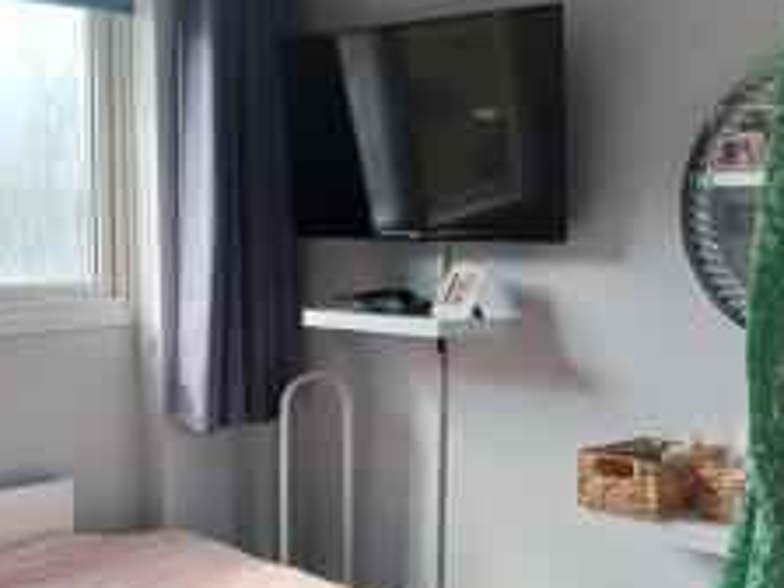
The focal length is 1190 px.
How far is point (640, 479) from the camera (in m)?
2.473
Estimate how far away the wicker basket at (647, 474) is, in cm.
253.8
